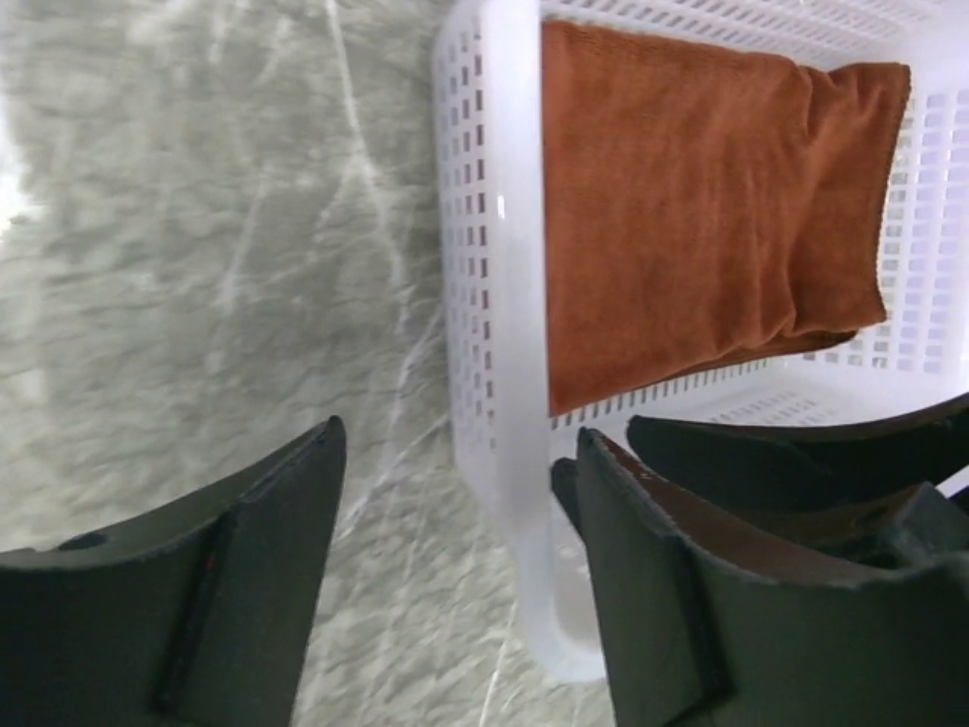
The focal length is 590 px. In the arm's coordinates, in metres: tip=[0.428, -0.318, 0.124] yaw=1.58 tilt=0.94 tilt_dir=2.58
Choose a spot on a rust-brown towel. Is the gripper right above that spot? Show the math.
Rust-brown towel: at (718, 174)
Spot straight below the gripper: (311, 381)
Gap right in the image: about 0.212 m
Gap up in the image: about 0.098 m
Image right, in the arm's axes = (cos(yaw), sin(yaw)) = (cos(1.58), sin(1.58)) = (-0.009, 1.000)
Image up, in the arm's axes = (-sin(yaw), cos(yaw)) = (-1.000, -0.009)
Move = gap right * image right + gap up * image up = 0.212 * (-0.009, 1.000) + 0.098 * (-1.000, -0.009) = (-0.100, 0.211) m
Target = tip + move = (0.428, -0.318) + (-0.100, 0.211) = (0.328, -0.107) m
Length of the move = sqrt((-0.100)^2 + 0.211^2) = 0.233 m
Lined up (within 0.02 m)? 0.233 >= 0.02, so no
